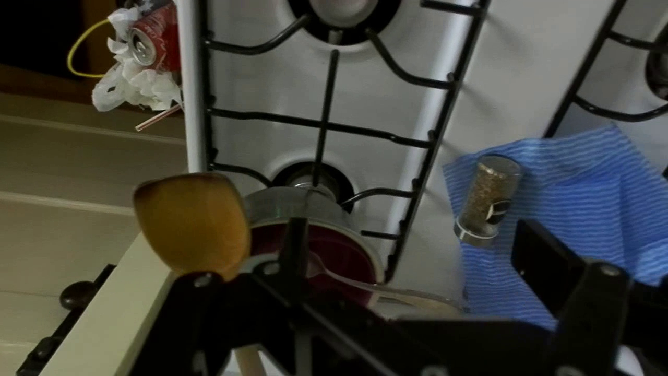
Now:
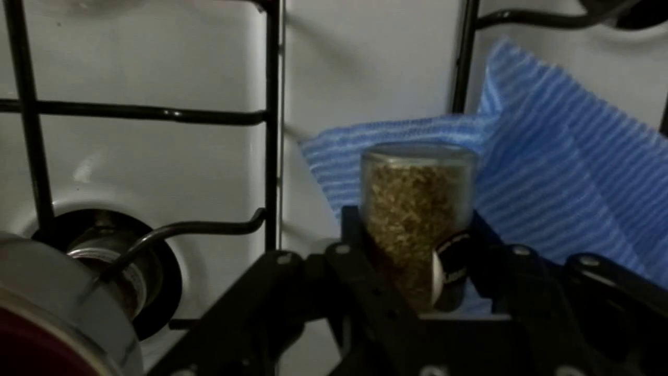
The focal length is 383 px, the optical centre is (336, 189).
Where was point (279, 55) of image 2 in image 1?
[452, 104]
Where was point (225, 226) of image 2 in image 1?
[402, 193]
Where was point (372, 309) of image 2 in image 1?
on the gripper
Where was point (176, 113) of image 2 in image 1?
[394, 137]
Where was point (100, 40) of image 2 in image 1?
[345, 75]
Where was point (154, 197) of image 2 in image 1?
[351, 160]
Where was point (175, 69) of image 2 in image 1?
[383, 95]
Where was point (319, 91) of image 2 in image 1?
[468, 125]
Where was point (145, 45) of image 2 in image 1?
[369, 80]
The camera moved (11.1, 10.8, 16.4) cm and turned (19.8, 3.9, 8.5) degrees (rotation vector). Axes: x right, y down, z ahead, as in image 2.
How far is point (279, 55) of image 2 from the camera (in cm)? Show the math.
In image 1: (452, 104)
Lens distortion: small
With the camera's turn undone = (452, 104) rotated by (-19.8, -3.9, -8.5) degrees = (418, 224)
Shift in y = 224 - 55 = 169 px
Pixels from centre = 224 - 189 = 35 px
Depth = (focal length × move down - pixels from centre × move ahead) / shift = (383 × 10.8 - 35 × 16.4) / 169 = (4136.4 - 574) / 169 = 3562.4 / 169 = 21.1 cm
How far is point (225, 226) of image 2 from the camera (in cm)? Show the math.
In image 1: (402, 193)
Lens distortion: small
With the camera's turn undone = (402, 193) rotated by (-19.8, -3.9, -8.5) degrees = (389, 321)
Shift in x = 389 - 225 = 164 px
Pixels from centre = 389 - 336 = 53 px
Depth = (focal length × move right - pixels from centre × move ahead) / shift = (383 × 11.1 - 53 × 16.4) / 164 = (4251.3 - 869.2) / 164 = 3382.1 / 164 = 20.6 cm
